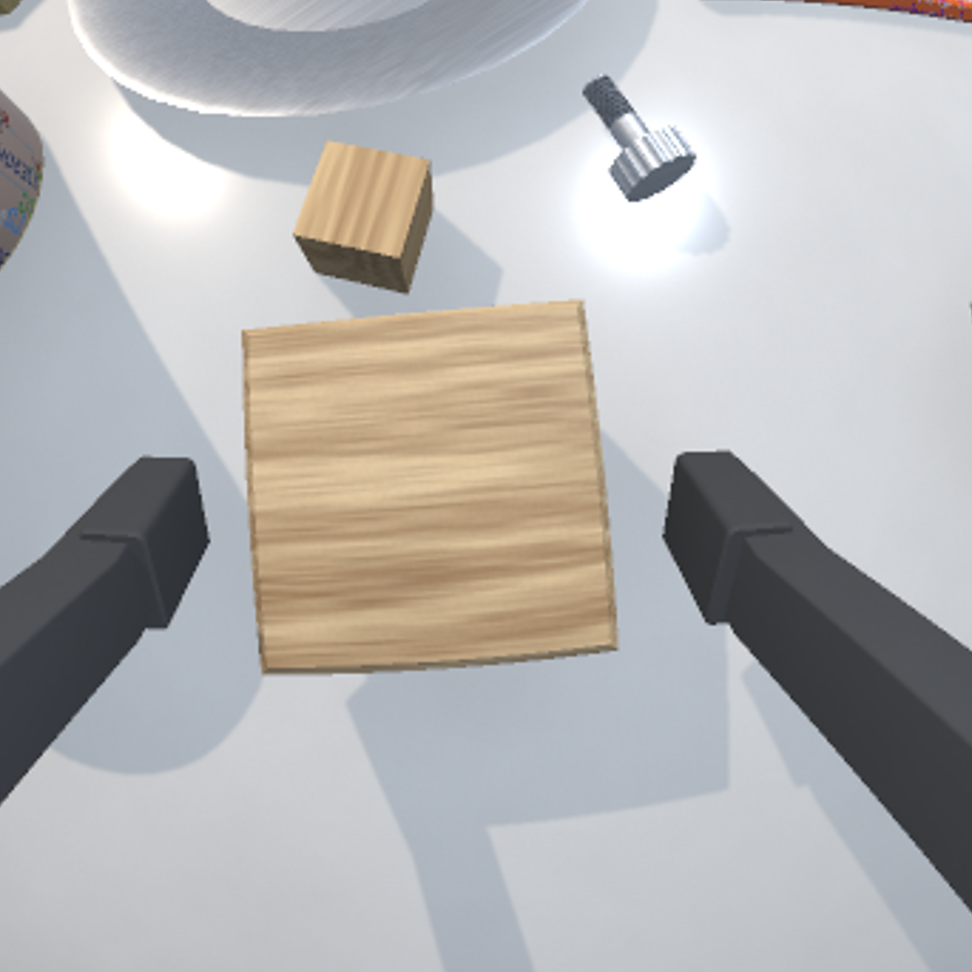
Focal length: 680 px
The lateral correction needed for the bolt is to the right.
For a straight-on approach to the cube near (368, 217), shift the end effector 0.01 m left and 0.04 m up.
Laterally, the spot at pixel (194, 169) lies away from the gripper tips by 0.06 m left.
